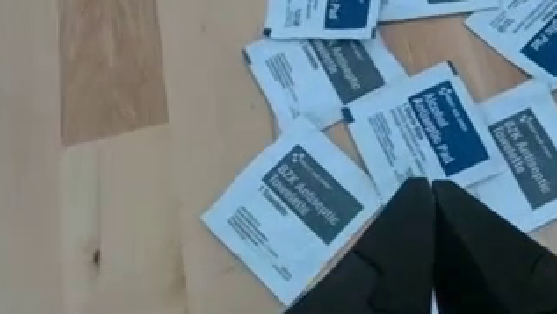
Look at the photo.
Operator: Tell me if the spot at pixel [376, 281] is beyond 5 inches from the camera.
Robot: nope
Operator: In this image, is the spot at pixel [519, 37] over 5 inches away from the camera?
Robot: yep
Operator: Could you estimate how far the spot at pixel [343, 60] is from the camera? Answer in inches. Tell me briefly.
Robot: Close to 9.3 inches.
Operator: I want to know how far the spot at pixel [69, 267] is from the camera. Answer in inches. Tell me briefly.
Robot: 9.4 inches.
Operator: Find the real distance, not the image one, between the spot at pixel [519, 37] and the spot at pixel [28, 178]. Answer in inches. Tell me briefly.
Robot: It's about 8.3 inches.
